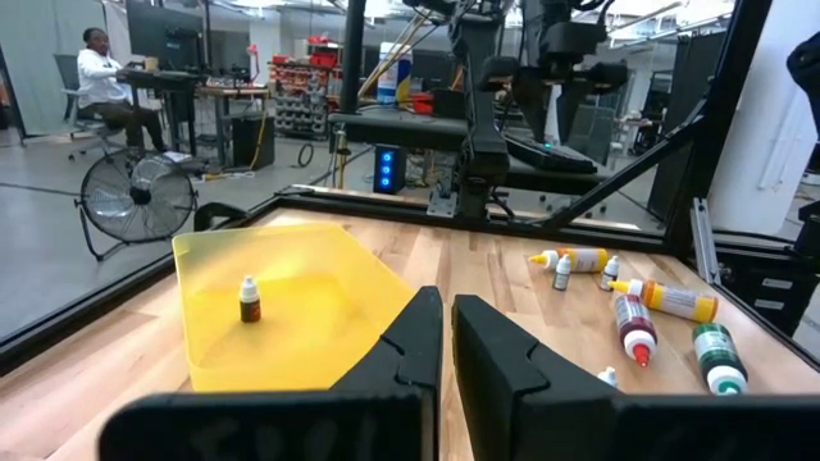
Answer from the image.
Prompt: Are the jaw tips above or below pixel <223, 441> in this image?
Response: above

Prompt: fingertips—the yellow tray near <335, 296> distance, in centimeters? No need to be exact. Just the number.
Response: 42

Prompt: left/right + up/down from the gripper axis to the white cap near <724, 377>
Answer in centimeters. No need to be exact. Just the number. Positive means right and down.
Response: 28, 20

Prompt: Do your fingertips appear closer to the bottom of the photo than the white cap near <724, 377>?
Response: no

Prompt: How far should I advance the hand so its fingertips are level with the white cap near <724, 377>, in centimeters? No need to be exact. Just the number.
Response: 22

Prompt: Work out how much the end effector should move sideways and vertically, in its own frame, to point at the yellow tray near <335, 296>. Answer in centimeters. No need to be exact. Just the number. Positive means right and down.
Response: -11, 19

